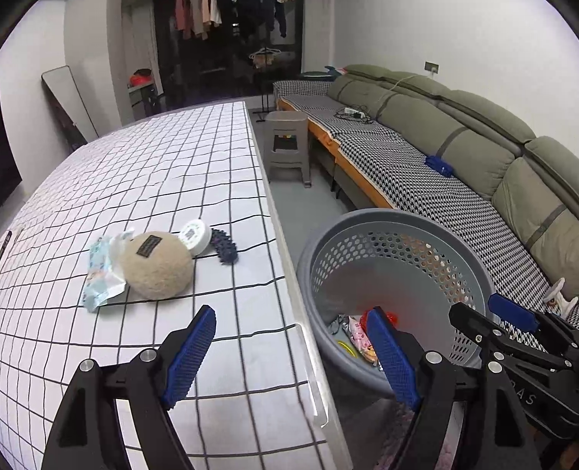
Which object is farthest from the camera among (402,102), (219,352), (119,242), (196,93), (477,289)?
(196,93)

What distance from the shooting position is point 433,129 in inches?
45.74

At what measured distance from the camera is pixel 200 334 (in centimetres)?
9.1

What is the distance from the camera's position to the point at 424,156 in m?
1.186

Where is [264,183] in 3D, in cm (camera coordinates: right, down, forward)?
(-3.7, -7.7, 34.3)

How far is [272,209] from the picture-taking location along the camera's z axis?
299mm

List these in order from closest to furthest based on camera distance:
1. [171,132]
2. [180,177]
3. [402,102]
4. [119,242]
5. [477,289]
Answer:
[119,242] < [477,289] < [180,177] < [171,132] < [402,102]

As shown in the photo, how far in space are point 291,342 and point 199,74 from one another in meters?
3.841

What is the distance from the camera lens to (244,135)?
503mm

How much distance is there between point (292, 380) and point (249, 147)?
16.33 inches

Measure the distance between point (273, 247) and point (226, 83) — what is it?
3.694m

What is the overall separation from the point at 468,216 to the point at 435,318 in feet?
2.310

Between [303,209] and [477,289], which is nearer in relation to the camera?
[477,289]

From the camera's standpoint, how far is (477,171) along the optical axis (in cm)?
93.2

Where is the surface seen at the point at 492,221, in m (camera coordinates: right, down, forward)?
(0.919, -0.075, 0.770)

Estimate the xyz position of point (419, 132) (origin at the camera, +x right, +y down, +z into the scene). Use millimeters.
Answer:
(836, -682, 1259)

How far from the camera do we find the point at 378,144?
4.013 ft

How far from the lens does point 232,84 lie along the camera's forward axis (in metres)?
2.984

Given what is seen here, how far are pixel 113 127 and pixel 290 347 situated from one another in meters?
2.564

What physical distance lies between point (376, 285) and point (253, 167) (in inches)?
11.97

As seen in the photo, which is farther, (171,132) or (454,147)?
(454,147)

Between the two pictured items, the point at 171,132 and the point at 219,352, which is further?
the point at 171,132

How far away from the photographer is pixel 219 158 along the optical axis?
1.345 ft
